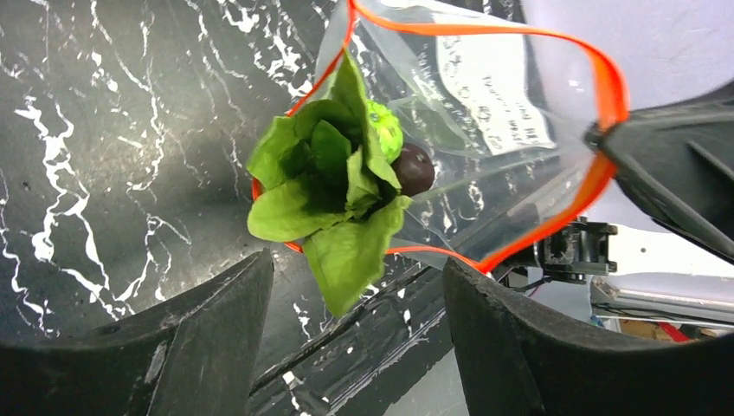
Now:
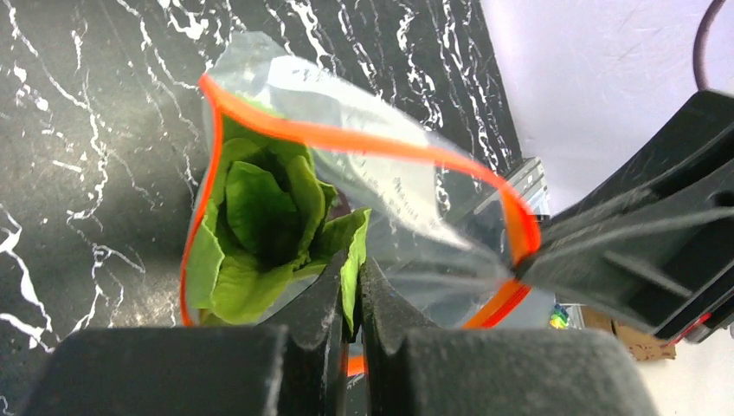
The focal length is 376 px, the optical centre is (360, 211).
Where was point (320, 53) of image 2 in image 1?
[361, 49]
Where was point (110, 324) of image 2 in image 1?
[158, 289]
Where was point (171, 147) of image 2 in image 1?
[220, 130]
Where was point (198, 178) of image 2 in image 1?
[243, 161]
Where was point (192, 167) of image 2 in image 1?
[238, 150]
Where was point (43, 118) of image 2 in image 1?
[113, 98]
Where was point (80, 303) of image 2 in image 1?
[134, 267]
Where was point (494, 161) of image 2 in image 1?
hidden
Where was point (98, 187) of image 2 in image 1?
[154, 163]
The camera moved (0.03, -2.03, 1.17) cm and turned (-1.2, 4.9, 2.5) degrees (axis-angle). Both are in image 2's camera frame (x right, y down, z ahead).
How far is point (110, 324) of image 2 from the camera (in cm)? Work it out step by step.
Match in image 1: (158, 289)
Lens distortion: small
Without the rotation = (158, 289) rotated by (1.2, -4.9, -2.5) degrees = (119, 294)
Parallax in y = 294 - 324 = -30 px
Pixels from centre = 294 - 211 = 83 px
Depth = (focal length * move down - pixels from centre * move ahead) / parallax = (376 * (-2.03) - 83 * 1.17) / (-30) = (-763.28 - 97.11) / (-30) = -860.39 / (-30) = 28.7 cm
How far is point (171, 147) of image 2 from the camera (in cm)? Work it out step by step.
Match in image 1: (220, 130)
Lens distortion: small
Without the rotation = (220, 130) rotated by (1.2, -4.9, -2.5) degrees = (178, 126)
Parallax in y = 126 - 147 = -21 px
Pixels from centre = 126 - 211 = -85 px
Depth = (focal length * move down - pixels from centre * move ahead) / parallax = (376 * (-2.03) - (-85) * 1.17) / (-21) = (-763.28 - (-99.45)) / (-21) = -663.83 / (-21) = 31.6 cm
